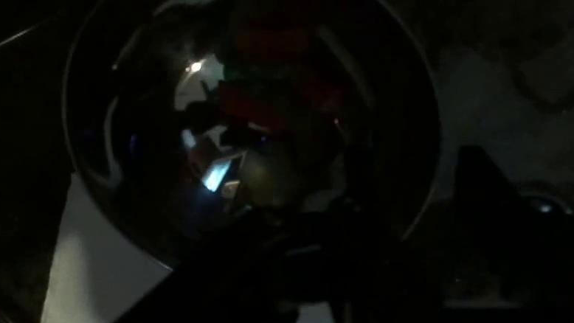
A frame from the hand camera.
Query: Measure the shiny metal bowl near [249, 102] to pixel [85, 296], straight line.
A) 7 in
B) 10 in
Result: A) 7 in
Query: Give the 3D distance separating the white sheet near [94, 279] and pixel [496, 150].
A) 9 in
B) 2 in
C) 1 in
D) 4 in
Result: A) 9 in
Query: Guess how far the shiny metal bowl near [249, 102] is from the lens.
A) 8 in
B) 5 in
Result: A) 8 in
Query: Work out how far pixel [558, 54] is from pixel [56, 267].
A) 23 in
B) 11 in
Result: B) 11 in
